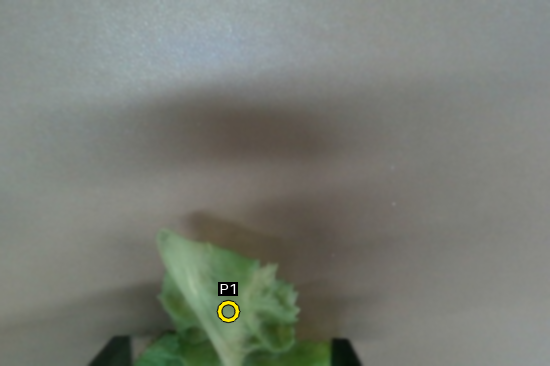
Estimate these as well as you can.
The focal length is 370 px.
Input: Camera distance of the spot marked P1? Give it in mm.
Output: Roughly 151 millimeters.
